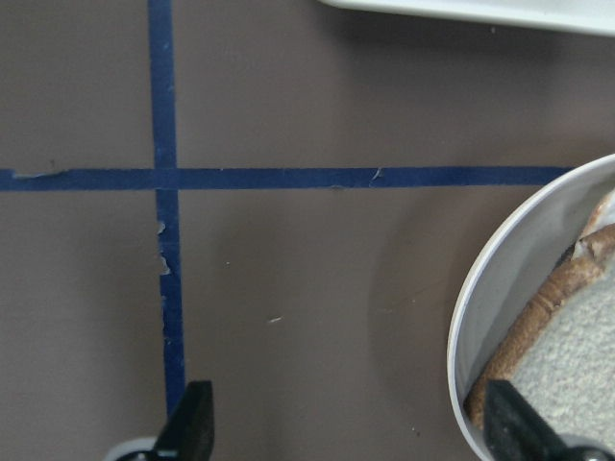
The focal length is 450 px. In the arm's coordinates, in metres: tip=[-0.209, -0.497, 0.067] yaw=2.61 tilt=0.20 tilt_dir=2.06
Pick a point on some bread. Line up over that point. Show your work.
Bread: pixel (555, 352)
Spot straight below the gripper: (309, 312)
Error right in the picture ~ 0.124 m
Error up in the picture ~ -0.023 m
Picture right, in the arm's axes = (cos(yaw), sin(yaw)) = (cos(2.61), sin(2.61)) = (-0.862, 0.507)
Picture up, in the arm's axes = (-sin(yaw), cos(yaw)) = (-0.507, -0.862)
Move = error right * picture right + error up * picture up = 0.124 * (-0.862, 0.507) + (-0.023) * (-0.507, -0.862) = (-0.095, 0.083) m
New position = tip + move = (-0.209, -0.497) + (-0.095, 0.083) = (-0.304, -0.414) m
Distance to move = sqrt((-0.095)**2 + 0.083**2) = 0.126 m
Already lined up (within 0.02 m)? 0.126 >= 0.02, so no
